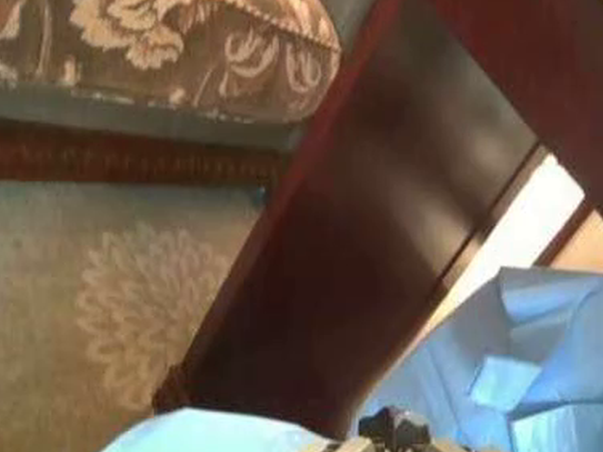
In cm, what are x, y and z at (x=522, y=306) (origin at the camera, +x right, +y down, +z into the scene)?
(24.7, 6.8, 55.5)

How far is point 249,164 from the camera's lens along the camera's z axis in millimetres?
1334

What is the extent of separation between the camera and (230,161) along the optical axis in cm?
127.9

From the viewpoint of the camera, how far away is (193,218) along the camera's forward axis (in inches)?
49.73

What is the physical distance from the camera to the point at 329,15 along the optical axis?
1.245m

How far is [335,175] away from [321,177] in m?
0.029

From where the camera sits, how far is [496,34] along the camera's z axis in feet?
1.927

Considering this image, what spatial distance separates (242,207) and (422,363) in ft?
2.822

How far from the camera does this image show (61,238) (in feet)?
3.308

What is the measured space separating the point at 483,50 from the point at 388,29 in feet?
0.414

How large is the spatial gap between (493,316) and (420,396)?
0.116m

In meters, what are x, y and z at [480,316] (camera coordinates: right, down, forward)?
(0.213, 0.080, 0.596)

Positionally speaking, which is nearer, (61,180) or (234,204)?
(61,180)

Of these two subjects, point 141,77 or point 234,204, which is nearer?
point 141,77

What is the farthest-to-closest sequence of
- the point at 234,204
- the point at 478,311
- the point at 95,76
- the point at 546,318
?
the point at 234,204
the point at 95,76
the point at 478,311
the point at 546,318

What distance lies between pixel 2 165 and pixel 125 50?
0.258 m

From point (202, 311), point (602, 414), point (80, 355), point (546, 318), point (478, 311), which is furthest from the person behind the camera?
point (202, 311)

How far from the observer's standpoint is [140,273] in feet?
3.485

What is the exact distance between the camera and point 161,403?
88.4 cm

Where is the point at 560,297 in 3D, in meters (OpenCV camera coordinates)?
(0.280, 0.057, 0.530)

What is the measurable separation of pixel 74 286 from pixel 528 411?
0.769 meters

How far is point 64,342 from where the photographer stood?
34.84 inches

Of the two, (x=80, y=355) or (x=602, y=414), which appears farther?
(x=80, y=355)
